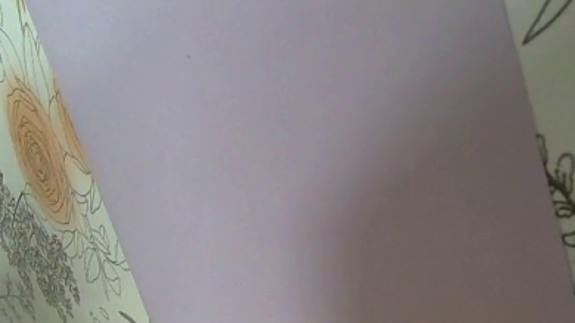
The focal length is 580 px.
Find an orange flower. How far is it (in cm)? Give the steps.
Location: (36, 143)
Edges: (11, 78), (65, 224)
Size in pixels = sqrt((65 - 11)^2 + (224 - 78)^2) = 156 px
Real size: about 4.1 cm
Depth = focal length * real size / size in pixels = 580 * 4.1 / 156 = 15.2 cm
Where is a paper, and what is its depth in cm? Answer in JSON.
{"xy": [347, 255], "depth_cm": 8.0}
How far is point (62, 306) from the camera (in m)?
0.195
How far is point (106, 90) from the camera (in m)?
0.114
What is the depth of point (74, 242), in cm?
16.2
